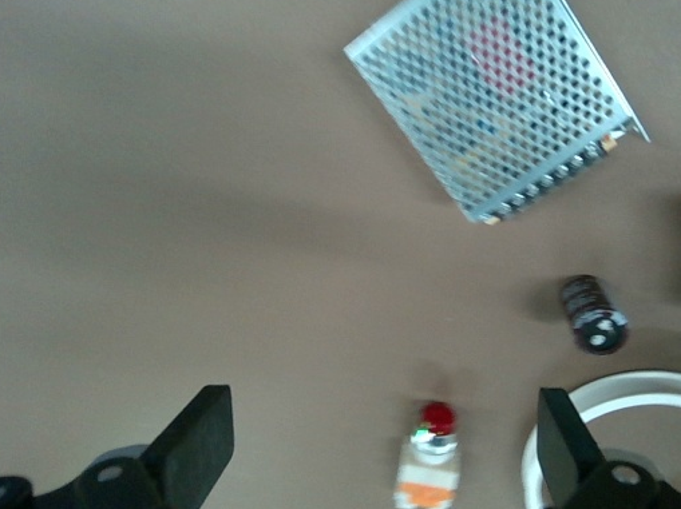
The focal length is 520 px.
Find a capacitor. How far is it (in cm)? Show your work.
Pixel: (598, 325)
Endpoints: (581, 276), (609, 353)
Apparent size = √((609 − 581)² + (353 − 276)²) = 82 px
Real size ≈ 4.8 cm
Distance from the camera = focal length × real size / apparent size = 520 × 4.8 / 82 = 30.4 cm
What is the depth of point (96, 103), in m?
0.31
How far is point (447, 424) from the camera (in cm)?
34.2
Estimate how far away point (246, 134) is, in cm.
31.0
